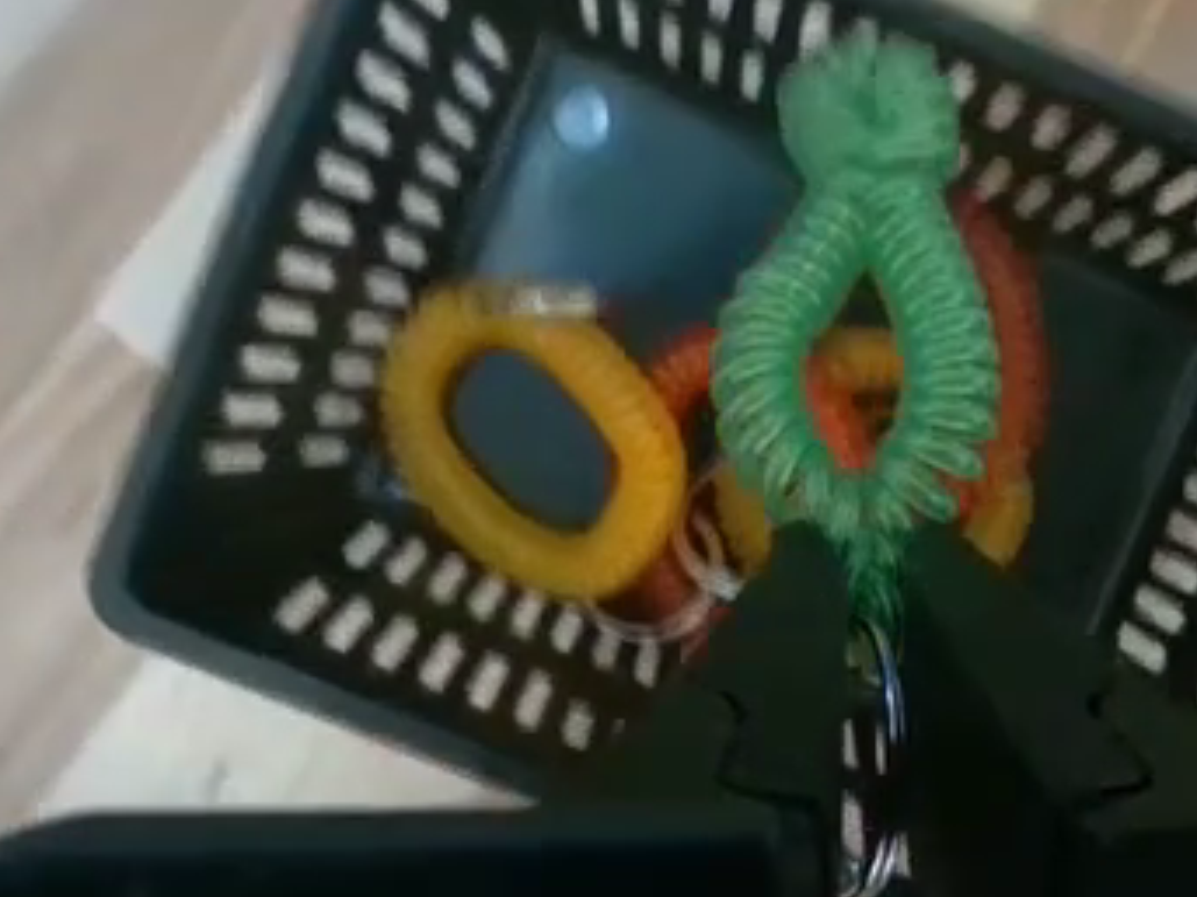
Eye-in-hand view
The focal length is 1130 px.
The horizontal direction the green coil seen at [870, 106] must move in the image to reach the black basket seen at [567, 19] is left.
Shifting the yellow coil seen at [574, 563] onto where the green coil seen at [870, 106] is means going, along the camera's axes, 4.3 cm right, 6.2 cm up and 4.5 cm back.
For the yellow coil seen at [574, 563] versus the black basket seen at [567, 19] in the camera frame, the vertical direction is down.
